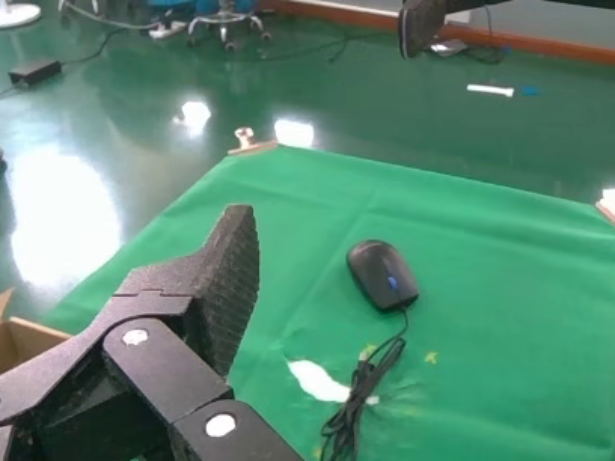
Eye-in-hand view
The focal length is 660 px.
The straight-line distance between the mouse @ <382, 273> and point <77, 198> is 202.3 cm.
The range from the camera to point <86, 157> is 275.4 cm.
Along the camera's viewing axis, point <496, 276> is 72.9 cm out.
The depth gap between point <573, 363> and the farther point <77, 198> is 190.7 cm.
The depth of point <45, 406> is 10.4 cm.
